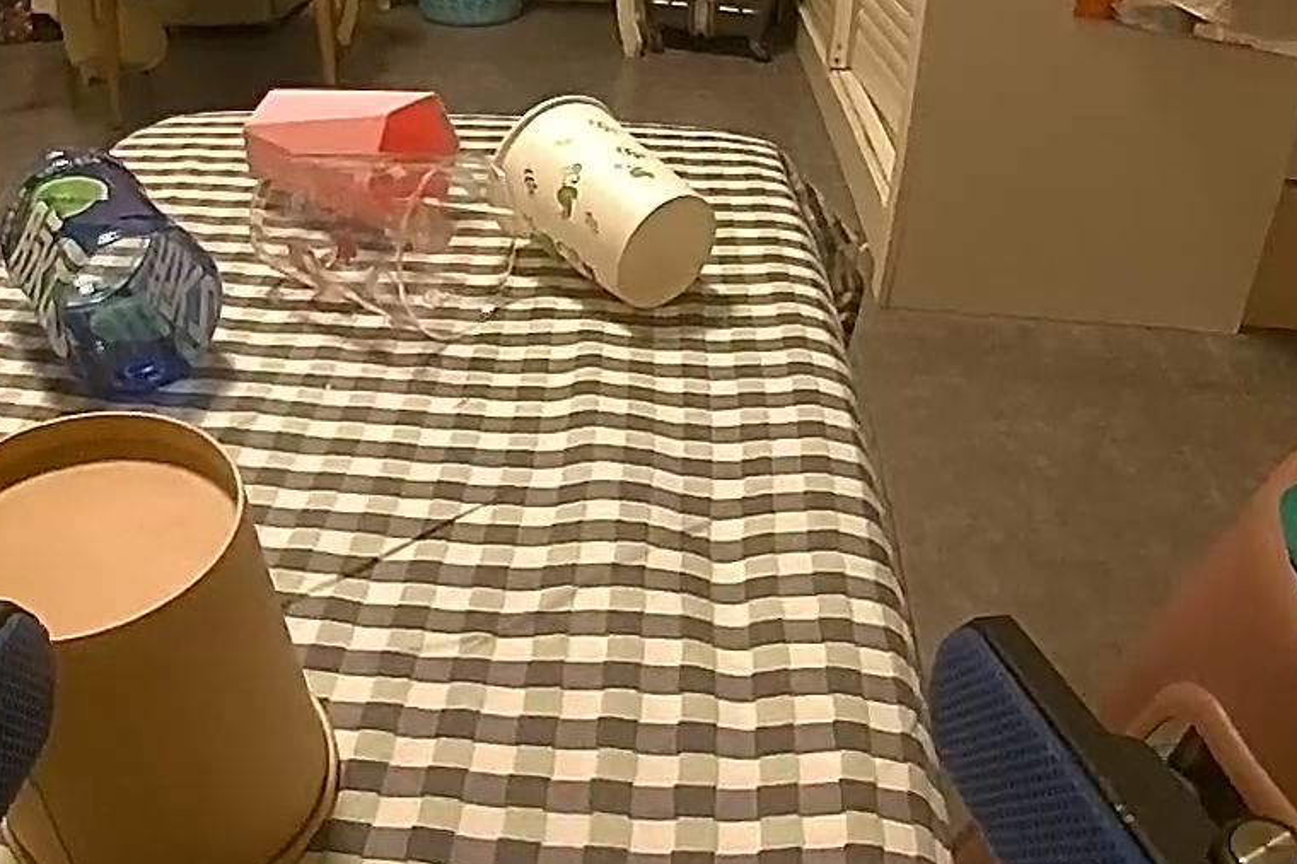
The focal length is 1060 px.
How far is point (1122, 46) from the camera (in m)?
1.171
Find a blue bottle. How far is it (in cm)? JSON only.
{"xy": [123, 292], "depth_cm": 36.3}
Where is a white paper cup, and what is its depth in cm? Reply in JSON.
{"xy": [579, 169], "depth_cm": 43.2}
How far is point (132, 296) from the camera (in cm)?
36.6
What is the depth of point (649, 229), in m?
0.412
